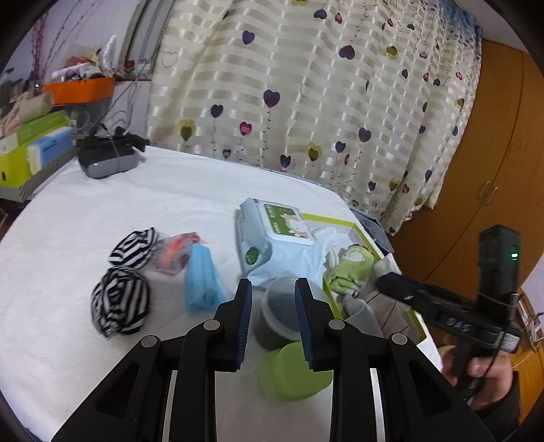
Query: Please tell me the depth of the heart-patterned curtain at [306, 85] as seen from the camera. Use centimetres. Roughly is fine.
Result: It's 55 centimetres away.
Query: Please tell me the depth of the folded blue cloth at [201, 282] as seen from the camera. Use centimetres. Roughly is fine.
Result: It's 20 centimetres away.
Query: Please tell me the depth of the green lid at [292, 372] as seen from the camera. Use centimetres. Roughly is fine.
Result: It's 13 centimetres away.
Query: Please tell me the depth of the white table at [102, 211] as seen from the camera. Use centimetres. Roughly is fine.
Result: It's 25 centimetres away.
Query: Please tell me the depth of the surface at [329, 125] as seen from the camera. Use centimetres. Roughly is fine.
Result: It's 69 centimetres away.
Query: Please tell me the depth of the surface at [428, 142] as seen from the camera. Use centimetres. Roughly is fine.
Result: It's 71 centimetres away.
